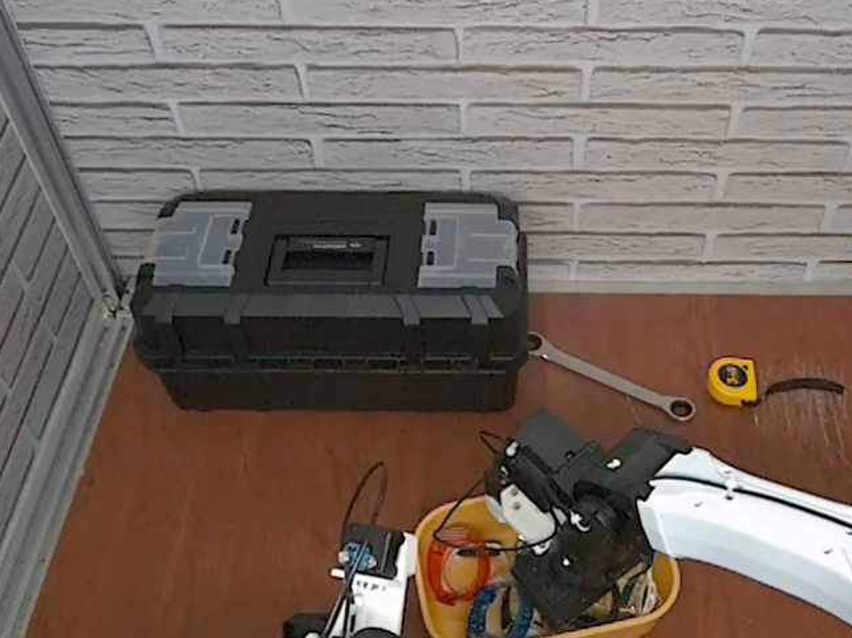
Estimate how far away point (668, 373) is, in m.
1.15
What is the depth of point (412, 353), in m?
1.01
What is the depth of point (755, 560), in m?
0.60
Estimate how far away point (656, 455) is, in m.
0.67
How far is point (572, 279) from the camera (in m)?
1.27
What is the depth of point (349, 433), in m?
1.09
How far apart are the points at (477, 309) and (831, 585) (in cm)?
52.0
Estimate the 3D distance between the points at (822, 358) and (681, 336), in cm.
17.1
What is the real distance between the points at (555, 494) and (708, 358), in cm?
49.2
